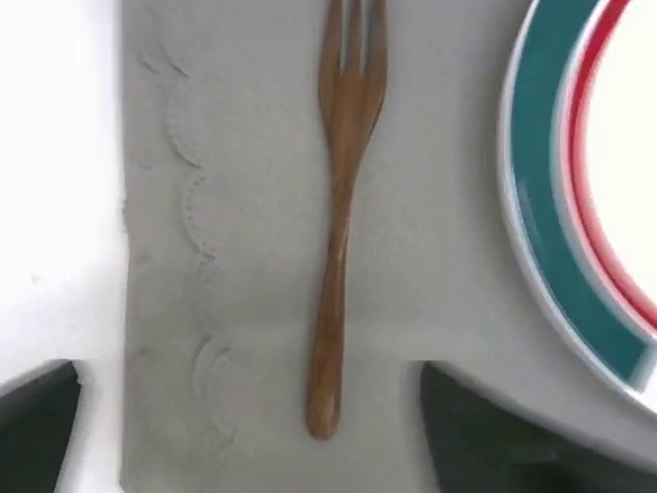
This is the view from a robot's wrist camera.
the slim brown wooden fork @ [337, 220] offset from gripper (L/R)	Right by 1.1 inches
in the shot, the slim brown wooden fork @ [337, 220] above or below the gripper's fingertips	Above
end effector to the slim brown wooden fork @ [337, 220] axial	3.6 inches
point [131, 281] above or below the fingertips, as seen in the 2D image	Above
